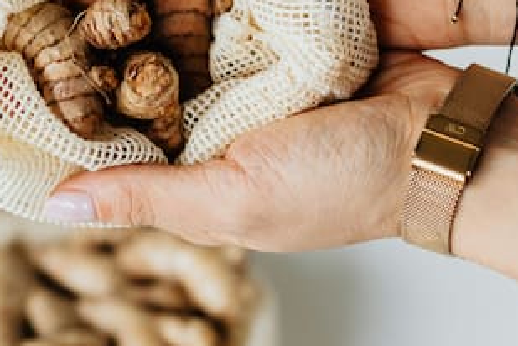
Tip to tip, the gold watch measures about 6.2 centimeters.
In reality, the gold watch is 2.0 centimeters wide.
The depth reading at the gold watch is 47.8 centimeters.
